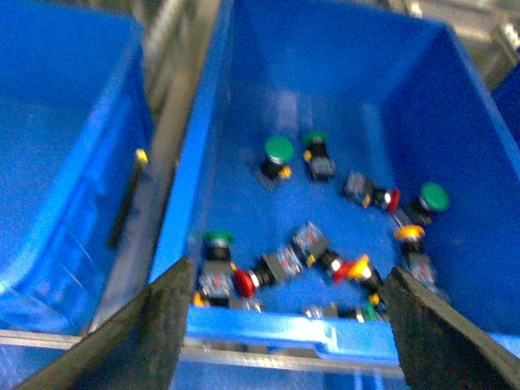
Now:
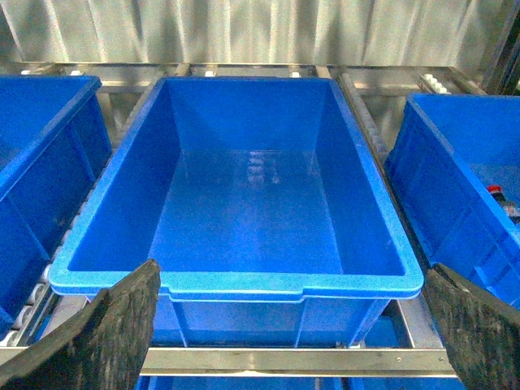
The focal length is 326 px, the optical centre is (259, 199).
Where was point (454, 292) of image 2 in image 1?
on the gripper
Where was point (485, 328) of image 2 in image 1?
on the gripper
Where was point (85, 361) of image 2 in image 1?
on the gripper
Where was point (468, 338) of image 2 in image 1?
on the gripper
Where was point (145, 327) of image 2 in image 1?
on the gripper
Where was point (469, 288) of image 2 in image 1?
on the gripper
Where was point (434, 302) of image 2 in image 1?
on the gripper
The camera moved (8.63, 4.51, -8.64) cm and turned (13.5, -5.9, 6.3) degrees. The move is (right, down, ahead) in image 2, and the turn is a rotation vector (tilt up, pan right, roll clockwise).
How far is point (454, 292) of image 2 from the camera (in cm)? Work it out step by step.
Same point in image 1: it moves with the camera, so can't triangulate
Depth by eye ≈ 8.7 cm
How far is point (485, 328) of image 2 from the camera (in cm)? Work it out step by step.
Same point in image 1: it moves with the camera, so can't triangulate
Depth by eye ≈ 7.6 cm
